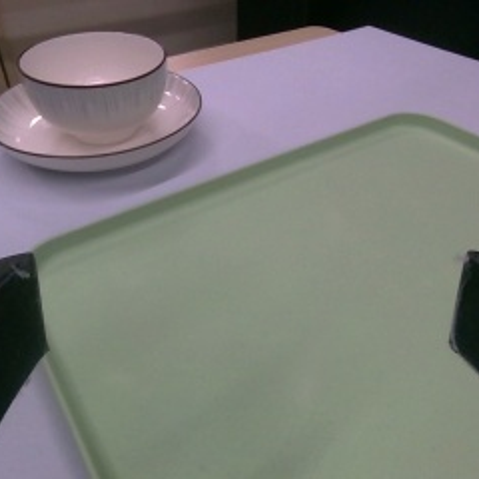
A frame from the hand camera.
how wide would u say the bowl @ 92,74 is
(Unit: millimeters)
100 millimeters
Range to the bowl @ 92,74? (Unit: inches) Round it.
15 inches
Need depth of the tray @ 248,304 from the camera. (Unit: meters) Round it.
0.24 meters
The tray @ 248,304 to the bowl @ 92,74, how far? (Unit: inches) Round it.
10 inches
